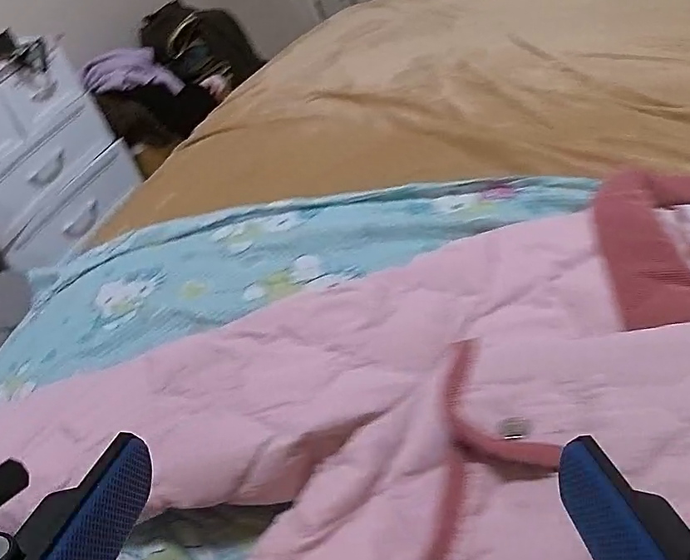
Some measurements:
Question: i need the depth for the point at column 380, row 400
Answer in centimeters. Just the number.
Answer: 30.0

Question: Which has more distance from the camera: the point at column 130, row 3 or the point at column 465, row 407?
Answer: point at column 130, row 3

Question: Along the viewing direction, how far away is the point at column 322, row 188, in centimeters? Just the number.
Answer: 59.1

